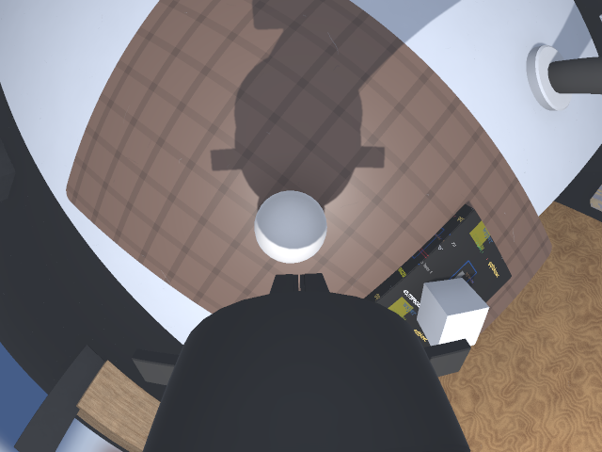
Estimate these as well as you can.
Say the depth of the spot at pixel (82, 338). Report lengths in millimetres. Maybe 1399 millimetres.
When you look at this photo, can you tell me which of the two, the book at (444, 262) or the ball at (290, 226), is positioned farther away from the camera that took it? The book.
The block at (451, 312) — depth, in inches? Depth: 8.9 inches.
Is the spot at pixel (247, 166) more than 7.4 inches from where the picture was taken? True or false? True
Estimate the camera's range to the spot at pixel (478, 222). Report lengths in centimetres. It's about 25.6 centimetres away.
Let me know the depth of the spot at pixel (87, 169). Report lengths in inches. About 10.0 inches.
